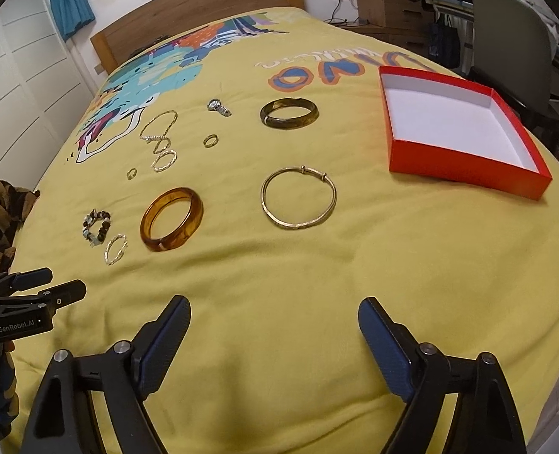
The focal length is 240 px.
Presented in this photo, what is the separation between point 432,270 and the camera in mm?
144

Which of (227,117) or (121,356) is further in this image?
(227,117)

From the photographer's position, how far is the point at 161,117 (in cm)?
39.0

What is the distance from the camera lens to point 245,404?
0.119 metres

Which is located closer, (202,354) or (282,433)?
(282,433)

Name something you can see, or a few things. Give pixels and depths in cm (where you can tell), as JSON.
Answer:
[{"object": "bed", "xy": [268, 357], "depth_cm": 13.6}, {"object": "red box", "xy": [461, 164], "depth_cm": 16.4}, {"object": "amber bangle", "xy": [171, 219]}, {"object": "gold bangle", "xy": [298, 197]}]

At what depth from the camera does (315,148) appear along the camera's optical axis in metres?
0.244

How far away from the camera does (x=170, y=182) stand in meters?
0.265

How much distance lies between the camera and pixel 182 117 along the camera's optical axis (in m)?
0.363

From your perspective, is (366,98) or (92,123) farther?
(92,123)

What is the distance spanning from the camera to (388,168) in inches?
8.38

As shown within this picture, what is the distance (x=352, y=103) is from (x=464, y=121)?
0.547 feet

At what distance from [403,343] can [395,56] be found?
587mm

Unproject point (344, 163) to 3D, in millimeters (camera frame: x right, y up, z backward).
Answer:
(65, 64, -226)

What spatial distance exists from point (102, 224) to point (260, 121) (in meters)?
0.252

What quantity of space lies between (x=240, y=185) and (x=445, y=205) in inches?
7.68

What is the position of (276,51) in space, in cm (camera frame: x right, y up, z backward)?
(-0.6, 48.9, -53.3)

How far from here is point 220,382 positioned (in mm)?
131
